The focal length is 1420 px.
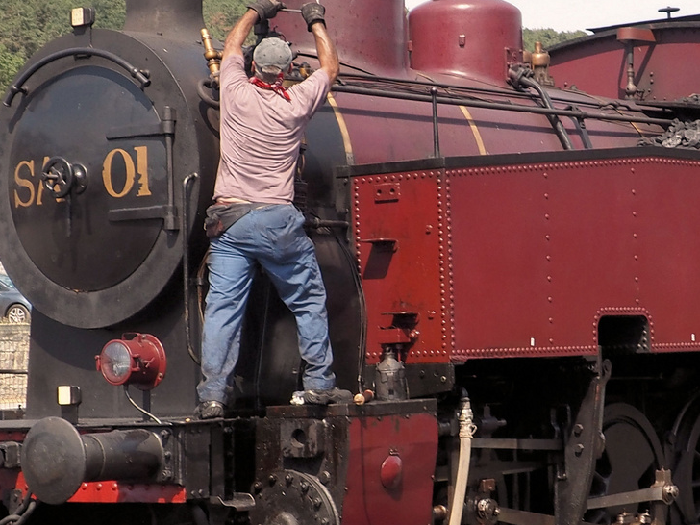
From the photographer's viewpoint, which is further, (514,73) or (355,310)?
(514,73)

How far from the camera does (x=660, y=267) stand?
282 inches

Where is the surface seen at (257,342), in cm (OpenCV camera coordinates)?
(-42, 36, 651)

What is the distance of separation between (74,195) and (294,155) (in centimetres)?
120

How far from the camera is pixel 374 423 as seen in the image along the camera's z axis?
19.9ft

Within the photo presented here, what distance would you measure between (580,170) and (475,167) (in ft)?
2.05

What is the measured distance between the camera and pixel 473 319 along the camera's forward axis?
6.56m

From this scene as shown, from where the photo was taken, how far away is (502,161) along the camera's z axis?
660 centimetres

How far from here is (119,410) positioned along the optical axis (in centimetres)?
667

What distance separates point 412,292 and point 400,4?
182cm

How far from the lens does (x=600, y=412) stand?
7.01m

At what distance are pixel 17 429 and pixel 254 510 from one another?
3.63ft

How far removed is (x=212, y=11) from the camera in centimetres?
3765

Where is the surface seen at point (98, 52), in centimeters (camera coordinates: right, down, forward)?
(-114, -96, 665)

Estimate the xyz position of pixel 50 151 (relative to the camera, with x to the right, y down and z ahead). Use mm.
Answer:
(-1394, -520, 6862)

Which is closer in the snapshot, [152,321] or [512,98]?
[152,321]

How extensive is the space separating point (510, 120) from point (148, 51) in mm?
2210

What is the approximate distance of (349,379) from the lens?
671 centimetres

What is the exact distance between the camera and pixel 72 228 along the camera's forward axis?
6.76m

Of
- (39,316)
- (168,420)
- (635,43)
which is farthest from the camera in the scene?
(635,43)

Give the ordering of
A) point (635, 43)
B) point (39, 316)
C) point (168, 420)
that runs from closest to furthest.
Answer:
point (168, 420) < point (39, 316) < point (635, 43)
